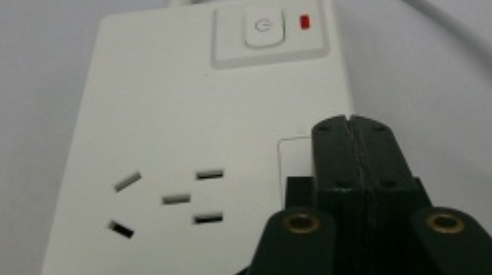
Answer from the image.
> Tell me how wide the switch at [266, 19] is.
Approximately 1.3 cm.
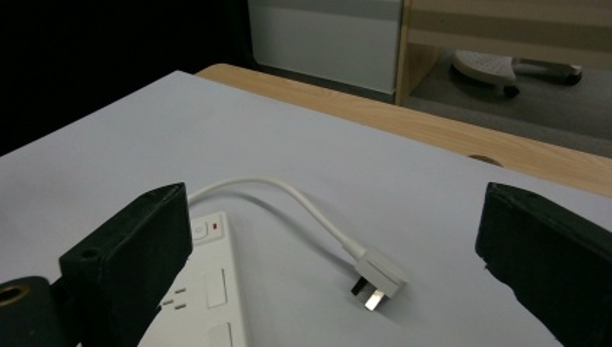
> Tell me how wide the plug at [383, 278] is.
Approximately 3.1 cm.
